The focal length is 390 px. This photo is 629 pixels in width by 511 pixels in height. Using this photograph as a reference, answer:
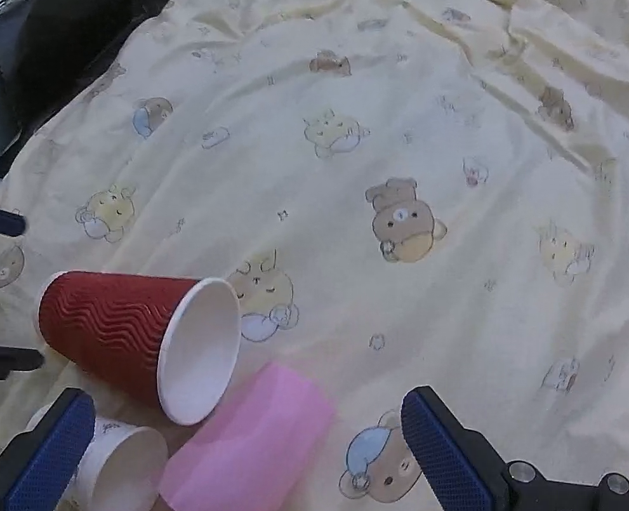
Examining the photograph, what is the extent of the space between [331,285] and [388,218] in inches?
2.74

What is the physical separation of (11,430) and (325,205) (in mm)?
303

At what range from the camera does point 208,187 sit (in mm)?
323

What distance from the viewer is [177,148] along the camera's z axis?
34.4 cm

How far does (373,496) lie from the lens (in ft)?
0.617

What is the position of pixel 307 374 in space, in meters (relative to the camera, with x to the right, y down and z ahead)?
(-0.003, 0.073, 0.233)

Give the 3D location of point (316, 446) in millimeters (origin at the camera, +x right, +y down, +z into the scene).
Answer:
(4, 102, 194)

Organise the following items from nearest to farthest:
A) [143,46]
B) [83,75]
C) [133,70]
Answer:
[133,70]
[143,46]
[83,75]

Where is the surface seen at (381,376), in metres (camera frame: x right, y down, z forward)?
(0.043, 0.073, 0.229)

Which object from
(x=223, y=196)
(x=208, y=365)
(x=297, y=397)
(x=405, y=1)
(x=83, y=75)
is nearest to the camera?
(x=297, y=397)

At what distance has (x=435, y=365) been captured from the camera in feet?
0.743

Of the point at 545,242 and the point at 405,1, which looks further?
the point at 405,1

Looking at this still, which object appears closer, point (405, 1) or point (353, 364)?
point (353, 364)

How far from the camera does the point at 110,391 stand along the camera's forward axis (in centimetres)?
22.8

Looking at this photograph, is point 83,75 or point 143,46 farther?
point 83,75

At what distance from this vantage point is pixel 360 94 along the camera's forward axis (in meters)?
0.388

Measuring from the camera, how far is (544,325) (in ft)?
0.742

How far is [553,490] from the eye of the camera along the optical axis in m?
0.061

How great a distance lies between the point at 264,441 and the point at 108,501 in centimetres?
9.1

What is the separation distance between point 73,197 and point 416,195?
291mm

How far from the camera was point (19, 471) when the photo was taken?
5.5 centimetres

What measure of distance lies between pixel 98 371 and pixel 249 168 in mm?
210

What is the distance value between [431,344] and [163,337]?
0.160 m
